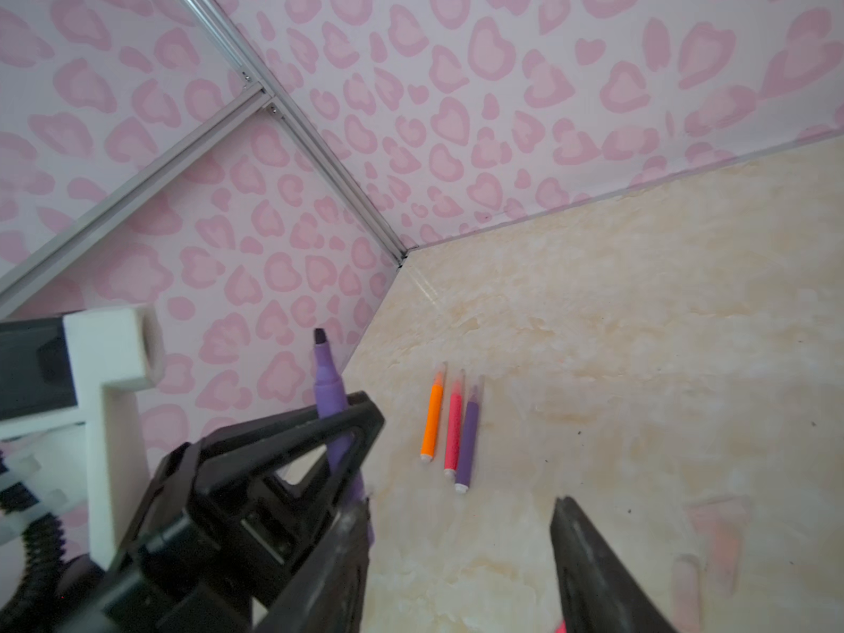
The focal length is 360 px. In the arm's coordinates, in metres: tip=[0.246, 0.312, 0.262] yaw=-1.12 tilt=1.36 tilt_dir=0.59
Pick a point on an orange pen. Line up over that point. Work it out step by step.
Orange pen: pixel (441, 370)
Going straight down, the gripper lands: below the image
Offset right in the image ≈ -0.179 m
Offset up in the image ≈ 0.305 m
Image right, in the arm's axes = (cos(yaw), sin(yaw)) = (cos(-1.12), sin(-1.12)) = (0.436, -0.900)
Image up, in the arm's axes = (-sin(yaw), cos(yaw)) = (0.900, 0.436)
Move = offset right * image right + offset up * image up = -0.179 * (0.436, -0.900) + 0.305 * (0.900, 0.436) = (0.196, 0.294) m
Goal = tip + move = (0.246, 0.312) + (0.196, 0.294) = (0.442, 0.606) m
Length of the move = sqrt(0.196^2 + 0.294^2) = 0.353 m
Lined up before the move (within 0.02 m)? 0.353 >= 0.02, so no
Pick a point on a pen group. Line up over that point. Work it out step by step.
Pen group: pixel (458, 456)
Going straight down, the gripper lands: below the image
Offset right in the image ≈ -0.147 m
Offset up in the image ≈ 0.167 m
Image right, in the arm's axes = (cos(yaw), sin(yaw)) = (cos(-1.12), sin(-1.12)) = (0.436, -0.900)
Image up, in the arm's axes = (-sin(yaw), cos(yaw)) = (0.900, 0.436)
Move = offset right * image right + offset up * image up = -0.147 * (0.436, -0.900) + 0.167 * (0.900, 0.436) = (0.086, 0.205) m
Goal = tip + move = (0.246, 0.312) + (0.086, 0.205) = (0.332, 0.517) m
Length of the move = sqrt(0.086^2 + 0.205^2) = 0.222 m
Lined up before the move (within 0.02 m)? 0.222 >= 0.02, so no
